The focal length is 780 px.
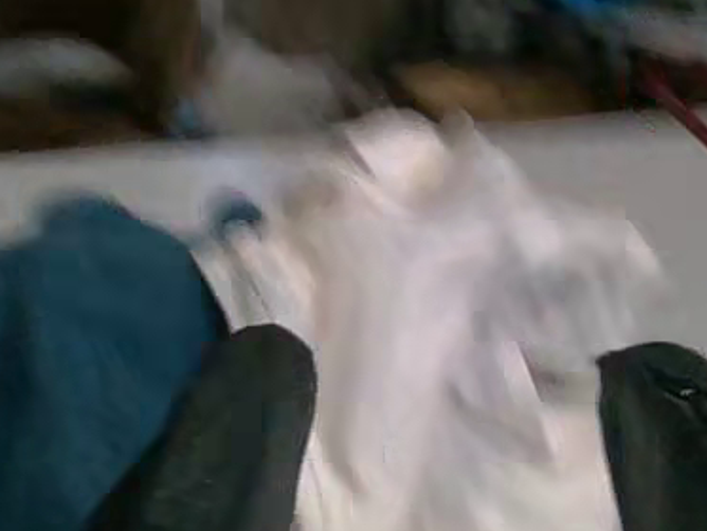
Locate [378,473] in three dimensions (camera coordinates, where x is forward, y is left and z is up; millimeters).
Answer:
(274, -9, -75)

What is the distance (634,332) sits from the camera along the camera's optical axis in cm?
45.9

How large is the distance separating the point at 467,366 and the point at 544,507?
72 millimetres

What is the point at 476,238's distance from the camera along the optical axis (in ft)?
1.256

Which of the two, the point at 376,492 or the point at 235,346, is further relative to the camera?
the point at 376,492

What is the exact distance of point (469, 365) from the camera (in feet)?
1.161

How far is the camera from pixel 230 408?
7.6 centimetres

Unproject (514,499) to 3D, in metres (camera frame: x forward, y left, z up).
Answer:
(0.313, -0.067, -0.097)

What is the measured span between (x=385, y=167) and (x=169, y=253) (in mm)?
111

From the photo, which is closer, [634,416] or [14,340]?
[634,416]

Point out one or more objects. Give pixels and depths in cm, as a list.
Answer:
- jeans [61, 368]: 29.0 cm

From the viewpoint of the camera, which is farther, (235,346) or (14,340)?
(14,340)

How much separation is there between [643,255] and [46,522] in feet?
1.328

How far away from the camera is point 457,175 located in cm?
39.4

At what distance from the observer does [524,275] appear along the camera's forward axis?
0.400 m

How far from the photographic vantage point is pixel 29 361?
0.957 feet

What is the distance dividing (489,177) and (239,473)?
354 mm

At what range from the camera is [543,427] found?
358 millimetres
